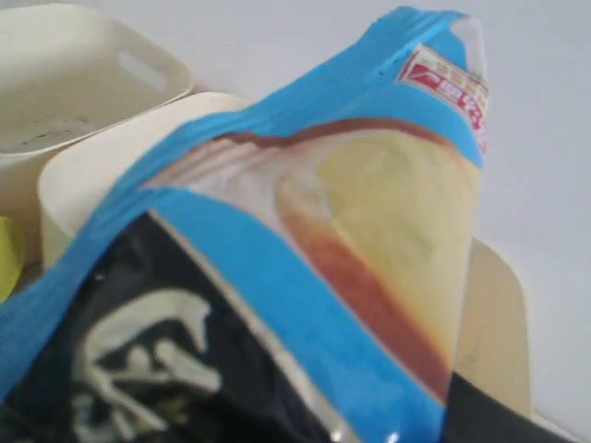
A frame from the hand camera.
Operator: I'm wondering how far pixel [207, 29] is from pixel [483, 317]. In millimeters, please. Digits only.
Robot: 387
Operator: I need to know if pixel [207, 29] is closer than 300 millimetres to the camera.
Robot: No.
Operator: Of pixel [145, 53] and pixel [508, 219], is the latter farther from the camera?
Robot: No.
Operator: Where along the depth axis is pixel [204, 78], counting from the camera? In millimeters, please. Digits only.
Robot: 503
